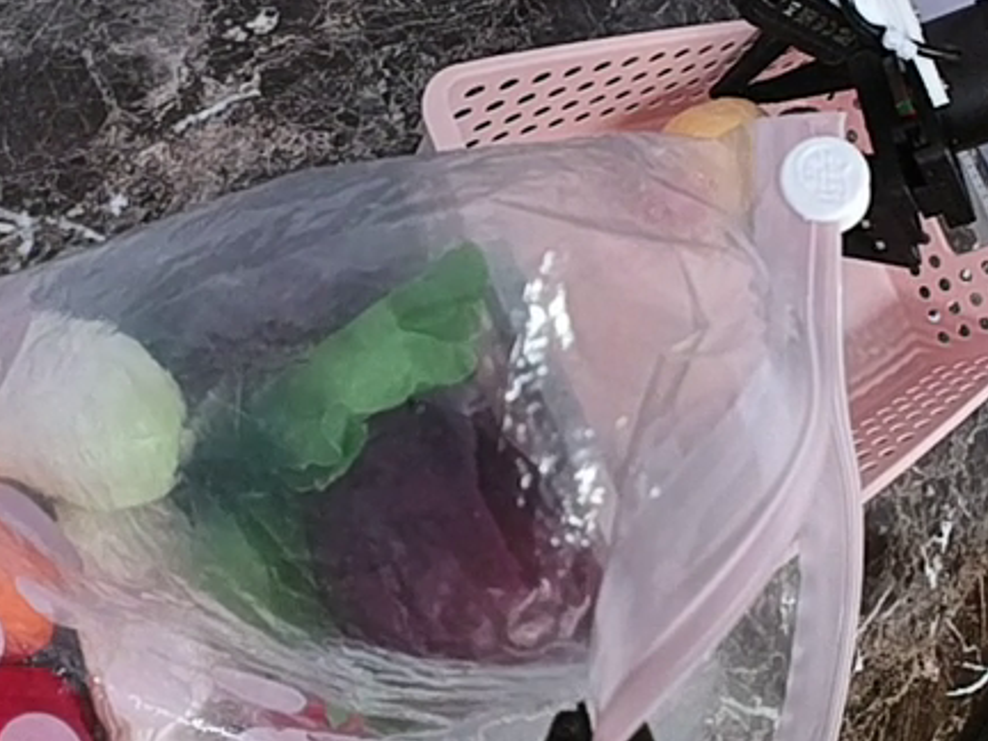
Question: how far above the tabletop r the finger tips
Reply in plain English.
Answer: I'd estimate 8.4 in.

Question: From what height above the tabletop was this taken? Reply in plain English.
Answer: It's 12.0 in up.

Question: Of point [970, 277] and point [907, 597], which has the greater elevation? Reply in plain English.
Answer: Point [970, 277] is higher.

